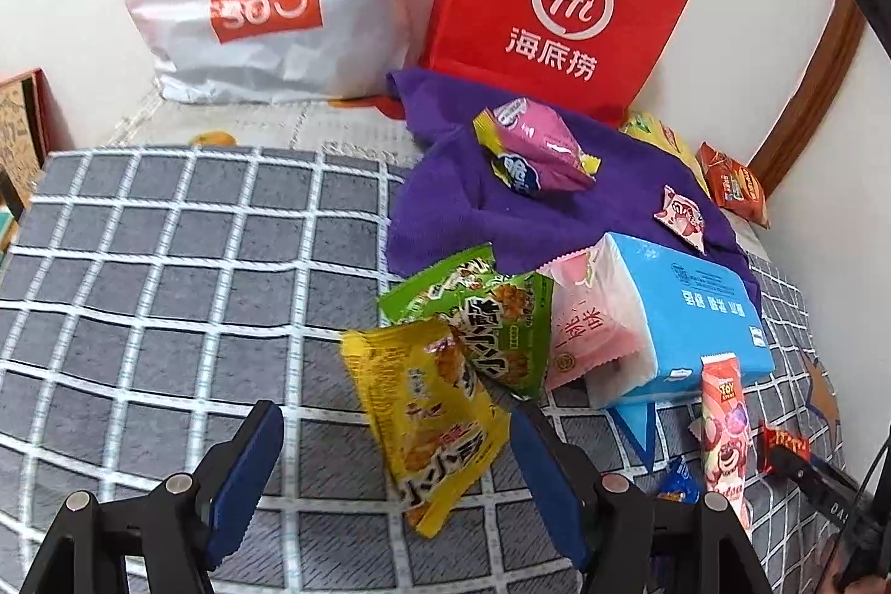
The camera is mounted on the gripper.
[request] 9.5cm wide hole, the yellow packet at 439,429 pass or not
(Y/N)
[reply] Y
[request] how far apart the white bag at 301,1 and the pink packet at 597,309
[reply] 29.3cm
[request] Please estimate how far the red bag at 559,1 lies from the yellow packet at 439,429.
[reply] 36.7cm
